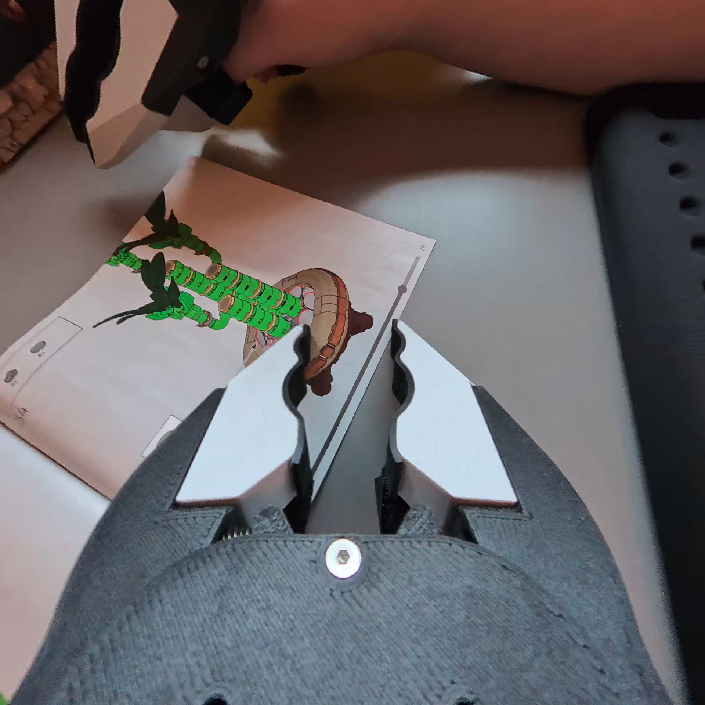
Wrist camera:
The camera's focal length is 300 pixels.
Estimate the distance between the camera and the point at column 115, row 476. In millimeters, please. 143 millimetres.
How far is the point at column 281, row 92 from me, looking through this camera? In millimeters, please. 211 millimetres.
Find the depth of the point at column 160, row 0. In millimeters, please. 121 millimetres.
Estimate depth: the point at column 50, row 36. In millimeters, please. 201 millimetres.
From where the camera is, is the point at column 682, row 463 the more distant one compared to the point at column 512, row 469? Yep.
